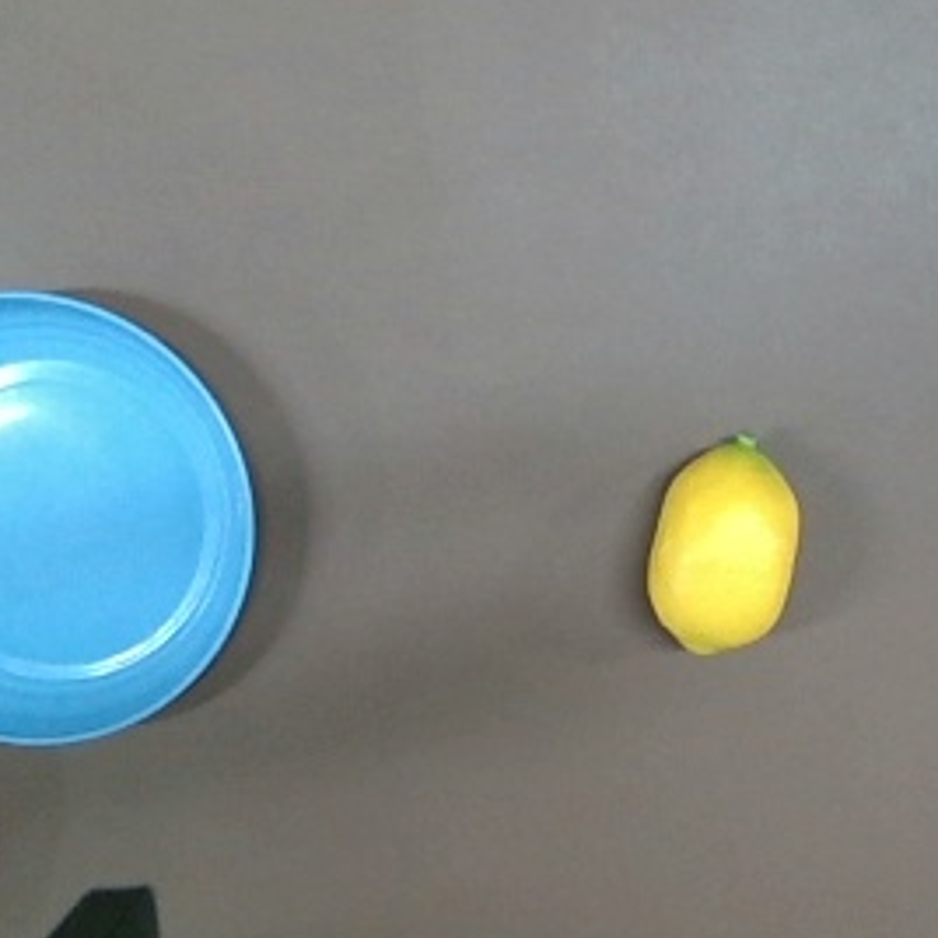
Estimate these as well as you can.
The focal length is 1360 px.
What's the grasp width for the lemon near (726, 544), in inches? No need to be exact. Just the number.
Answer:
2
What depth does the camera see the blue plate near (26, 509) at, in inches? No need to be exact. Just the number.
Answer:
23
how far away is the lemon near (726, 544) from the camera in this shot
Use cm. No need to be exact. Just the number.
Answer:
53
